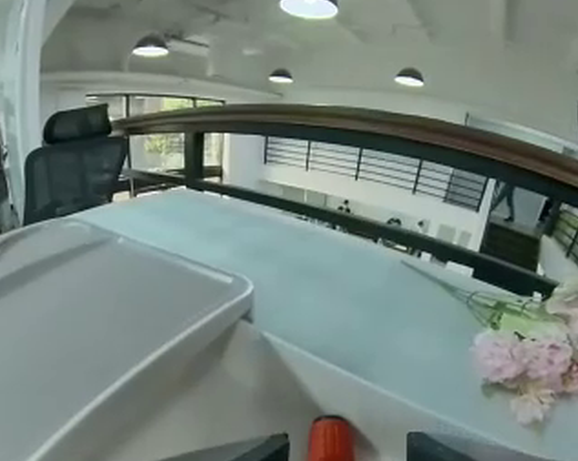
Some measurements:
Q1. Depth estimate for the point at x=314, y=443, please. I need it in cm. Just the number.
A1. 10.0

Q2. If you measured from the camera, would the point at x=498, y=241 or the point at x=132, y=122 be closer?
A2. point at x=132, y=122

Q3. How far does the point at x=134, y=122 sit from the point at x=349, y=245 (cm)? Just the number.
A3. 108.1

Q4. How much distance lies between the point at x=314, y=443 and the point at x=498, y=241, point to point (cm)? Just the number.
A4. 588.0

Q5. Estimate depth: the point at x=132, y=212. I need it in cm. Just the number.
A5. 58.3

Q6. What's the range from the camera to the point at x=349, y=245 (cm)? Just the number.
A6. 44.1

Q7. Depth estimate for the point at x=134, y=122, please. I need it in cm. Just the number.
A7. 109.9

